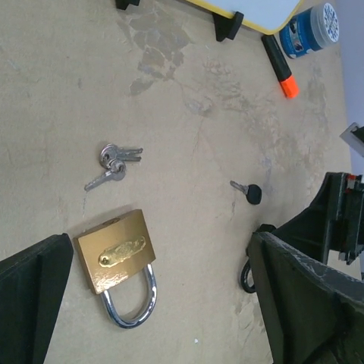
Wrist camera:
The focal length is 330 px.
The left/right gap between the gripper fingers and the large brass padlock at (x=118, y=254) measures 4.3 centimeters to the left.
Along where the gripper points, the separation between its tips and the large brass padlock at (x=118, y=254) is 6.1 centimeters.
